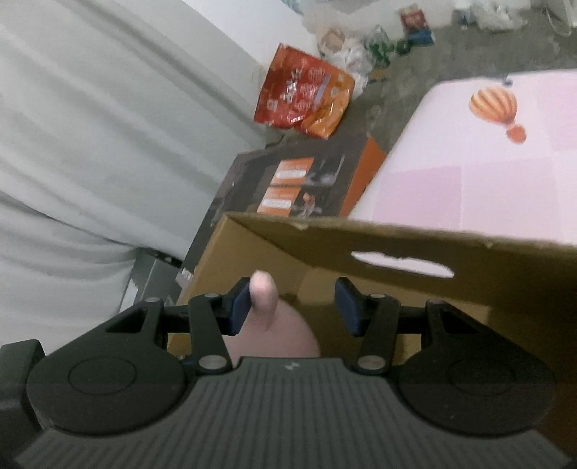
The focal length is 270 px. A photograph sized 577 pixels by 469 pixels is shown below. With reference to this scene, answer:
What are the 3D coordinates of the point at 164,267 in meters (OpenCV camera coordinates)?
(-0.537, 0.162, 1.006)

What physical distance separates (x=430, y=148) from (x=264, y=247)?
0.22 meters

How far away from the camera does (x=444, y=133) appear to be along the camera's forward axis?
26.6 cm

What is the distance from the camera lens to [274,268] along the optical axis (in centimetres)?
27.7

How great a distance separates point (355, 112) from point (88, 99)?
4.126 ft

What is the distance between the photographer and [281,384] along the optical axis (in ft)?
0.17

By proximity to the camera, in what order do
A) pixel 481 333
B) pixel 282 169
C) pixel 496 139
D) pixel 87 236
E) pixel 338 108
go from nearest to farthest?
1. pixel 481 333
2. pixel 496 139
3. pixel 282 169
4. pixel 87 236
5. pixel 338 108

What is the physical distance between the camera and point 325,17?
1.14 m

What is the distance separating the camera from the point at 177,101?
1128 mm

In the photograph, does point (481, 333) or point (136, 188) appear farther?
point (136, 188)

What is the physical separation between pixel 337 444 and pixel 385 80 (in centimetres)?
138.9

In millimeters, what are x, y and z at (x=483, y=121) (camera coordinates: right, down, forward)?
(211, -119, 230)

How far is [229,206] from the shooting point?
63.8 cm

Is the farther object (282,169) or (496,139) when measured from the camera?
(282,169)

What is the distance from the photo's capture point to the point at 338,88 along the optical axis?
1.18m

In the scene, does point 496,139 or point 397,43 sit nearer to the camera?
point 496,139

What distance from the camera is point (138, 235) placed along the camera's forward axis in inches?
41.83

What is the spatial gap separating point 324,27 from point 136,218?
4.587 feet

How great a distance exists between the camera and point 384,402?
0.147 feet

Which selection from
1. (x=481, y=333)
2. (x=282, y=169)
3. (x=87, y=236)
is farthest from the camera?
(x=87, y=236)

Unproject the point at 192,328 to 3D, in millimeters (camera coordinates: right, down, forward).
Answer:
(-31, 30, 72)

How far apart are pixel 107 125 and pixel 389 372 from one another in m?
1.30

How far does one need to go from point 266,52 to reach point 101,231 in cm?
118.9
